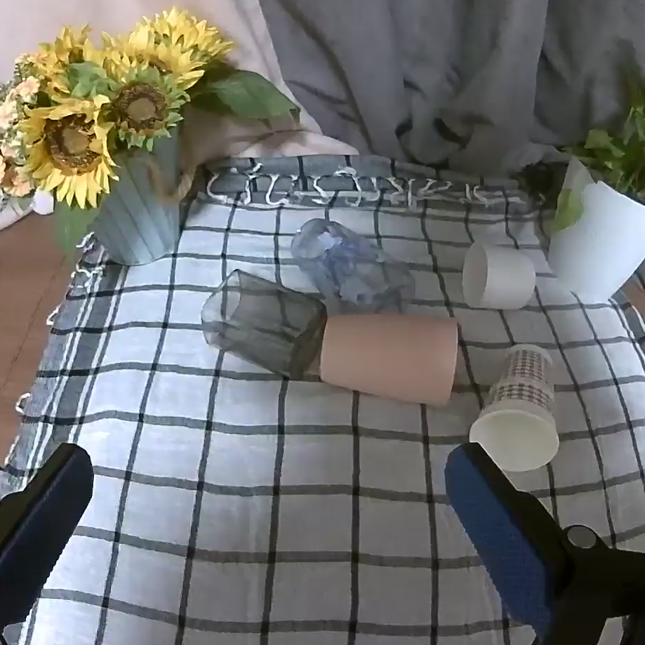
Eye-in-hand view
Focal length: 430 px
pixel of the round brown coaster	no round brown coaster in view
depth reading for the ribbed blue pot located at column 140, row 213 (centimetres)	42.9
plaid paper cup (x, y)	column 519, row 409
